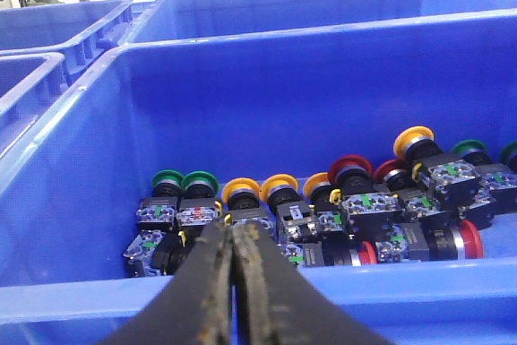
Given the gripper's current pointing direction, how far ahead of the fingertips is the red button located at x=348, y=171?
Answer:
Still 0.256 metres.
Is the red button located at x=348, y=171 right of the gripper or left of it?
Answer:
Right, as far as I can tell.
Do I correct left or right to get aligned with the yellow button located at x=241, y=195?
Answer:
For the yellow button located at x=241, y=195, it's right.
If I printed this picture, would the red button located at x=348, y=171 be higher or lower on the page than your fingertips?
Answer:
The red button located at x=348, y=171 is higher in the picture.
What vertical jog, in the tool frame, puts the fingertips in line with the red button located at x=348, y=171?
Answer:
Move 0.079 metres down.
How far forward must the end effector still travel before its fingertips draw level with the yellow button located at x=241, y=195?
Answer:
Close to 0.266 metres.
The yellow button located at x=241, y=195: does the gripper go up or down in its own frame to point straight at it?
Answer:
Move down.
